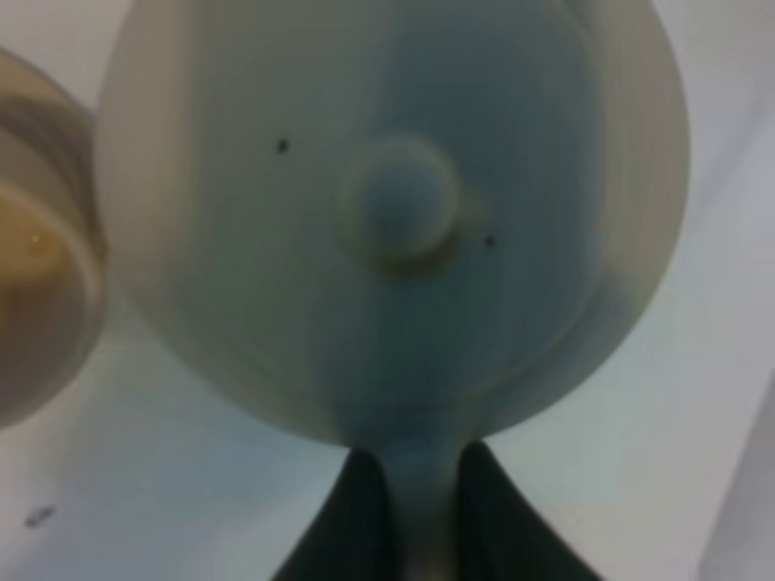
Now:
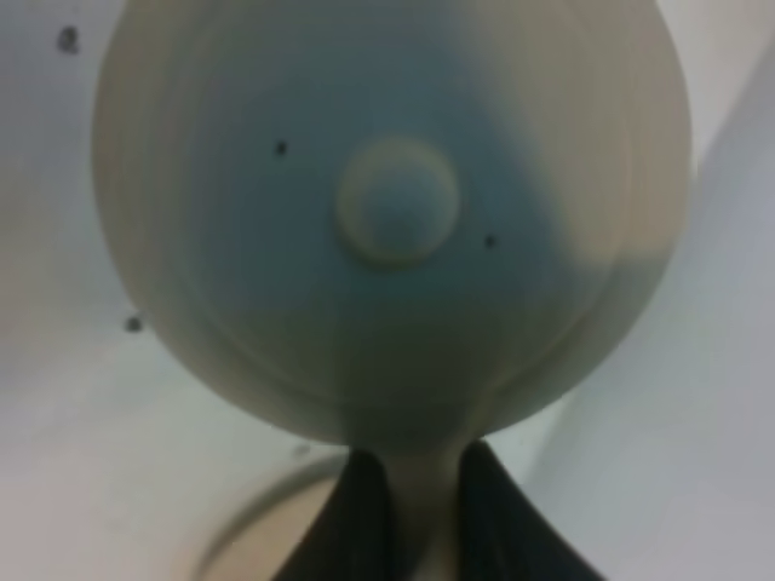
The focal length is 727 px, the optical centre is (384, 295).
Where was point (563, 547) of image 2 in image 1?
on the gripper
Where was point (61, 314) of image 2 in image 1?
[201, 383]
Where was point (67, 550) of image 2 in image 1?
out of view
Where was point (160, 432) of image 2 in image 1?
[304, 498]
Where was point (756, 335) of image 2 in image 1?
out of view
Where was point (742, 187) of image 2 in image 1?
out of view
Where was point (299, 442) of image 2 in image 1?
hidden
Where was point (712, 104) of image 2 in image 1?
out of view
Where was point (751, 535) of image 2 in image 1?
out of view
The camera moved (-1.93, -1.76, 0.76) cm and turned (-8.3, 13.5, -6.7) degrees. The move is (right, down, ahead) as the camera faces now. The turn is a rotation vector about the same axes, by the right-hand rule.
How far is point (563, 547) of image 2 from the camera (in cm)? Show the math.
Same point in image 1: it moves with the camera, so can't triangulate
Estimated depth ≈ 8.5 cm
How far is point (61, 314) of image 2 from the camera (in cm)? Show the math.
Same point in image 1: (201, 383)
Lens distortion: small
Corrected for the turn = (201, 383) rotated by (8.3, -13.5, 6.7) degrees = (1, 246)
Shift in y = 246 − 314 = -68 px
Pixels from centre = 246 − 295 = -49 px
Depth = (focal length × move down − pixels from centre × move ahead) ÷ shift = (727 × (-1.76) − (-49) × 0.76) ÷ (-68) = (-1279.52 − (-37.24)) ÷ (-68) = -1242.28 ÷ (-68) = 18.3 cm
